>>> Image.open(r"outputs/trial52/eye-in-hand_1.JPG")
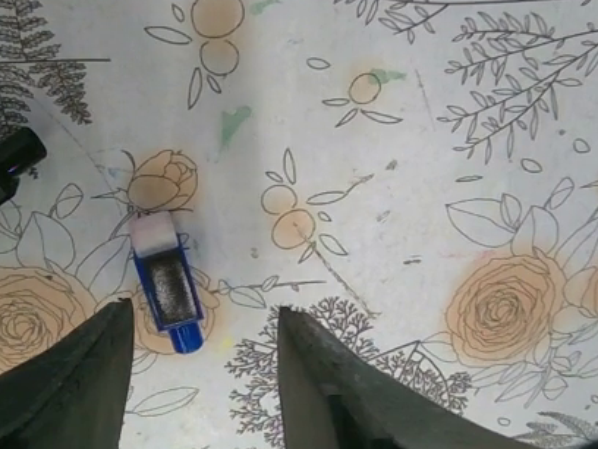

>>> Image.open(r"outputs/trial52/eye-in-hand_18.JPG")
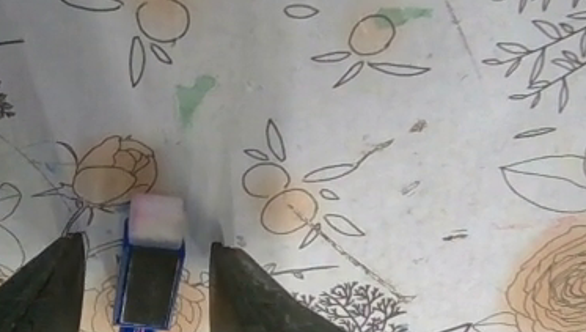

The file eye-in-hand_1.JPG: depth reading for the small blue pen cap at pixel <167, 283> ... 16.0 cm
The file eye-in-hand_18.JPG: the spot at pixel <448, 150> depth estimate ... 15.0 cm
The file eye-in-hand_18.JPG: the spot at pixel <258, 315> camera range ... 9.8 cm
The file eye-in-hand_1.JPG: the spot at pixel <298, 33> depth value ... 15.8 cm
